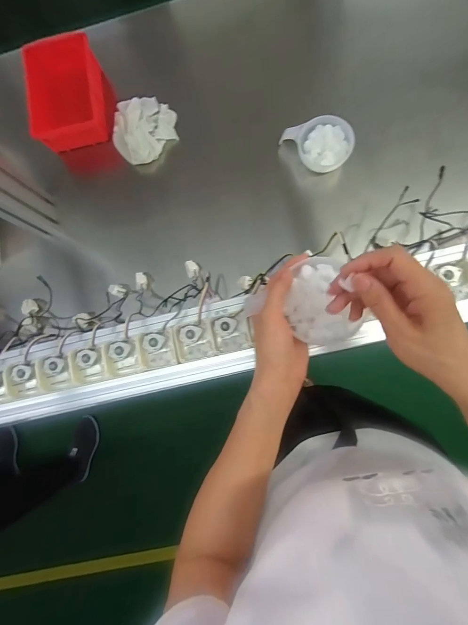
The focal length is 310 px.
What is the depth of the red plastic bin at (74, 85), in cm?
62.2
